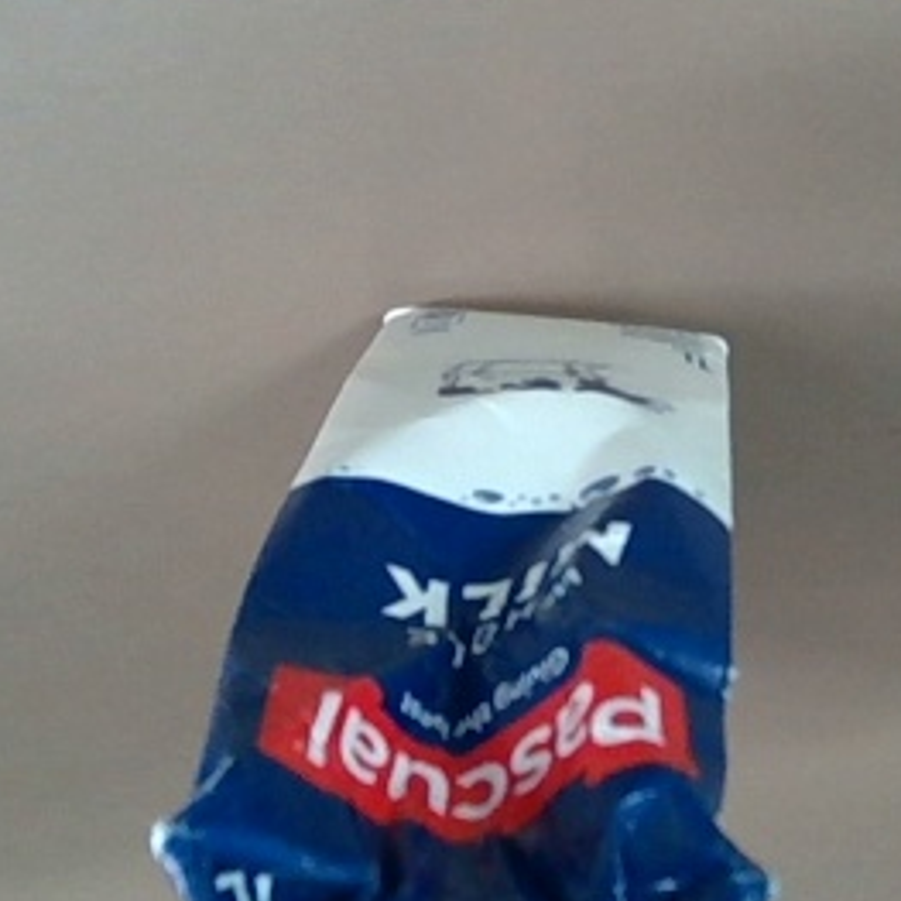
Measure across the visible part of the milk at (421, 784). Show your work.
Real span ~ 5.4 cm
Edge pixels: (196, 784), (724, 784)
Apparent span = 724 - 196 = 528 px
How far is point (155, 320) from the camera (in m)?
0.305
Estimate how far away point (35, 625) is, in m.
0.332
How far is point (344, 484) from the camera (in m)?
0.193
